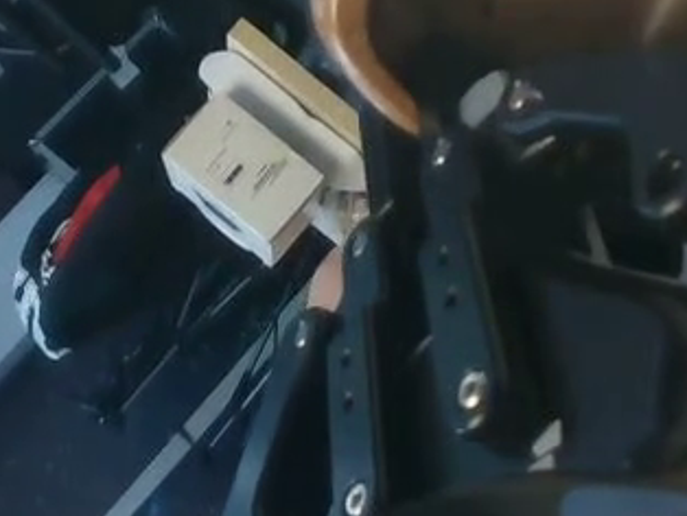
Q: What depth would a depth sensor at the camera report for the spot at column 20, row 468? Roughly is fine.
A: 449 cm.
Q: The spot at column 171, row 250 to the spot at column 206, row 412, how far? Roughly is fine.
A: About 191 cm, straight-line.
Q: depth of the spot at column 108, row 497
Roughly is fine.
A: Roughly 452 cm.
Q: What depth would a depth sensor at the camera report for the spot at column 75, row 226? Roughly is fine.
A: Roughly 257 cm from the viewpoint.
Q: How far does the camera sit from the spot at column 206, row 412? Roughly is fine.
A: The camera is 445 cm from the spot at column 206, row 412.
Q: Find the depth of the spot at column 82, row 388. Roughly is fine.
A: It's about 435 cm away.
